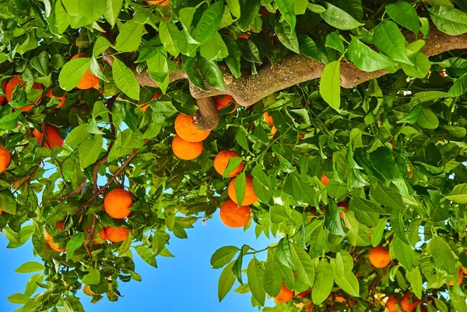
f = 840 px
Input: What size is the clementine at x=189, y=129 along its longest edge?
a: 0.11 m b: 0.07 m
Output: b
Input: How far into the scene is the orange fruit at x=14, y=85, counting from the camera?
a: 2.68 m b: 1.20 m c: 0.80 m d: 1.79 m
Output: d
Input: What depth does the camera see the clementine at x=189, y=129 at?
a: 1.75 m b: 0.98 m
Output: a
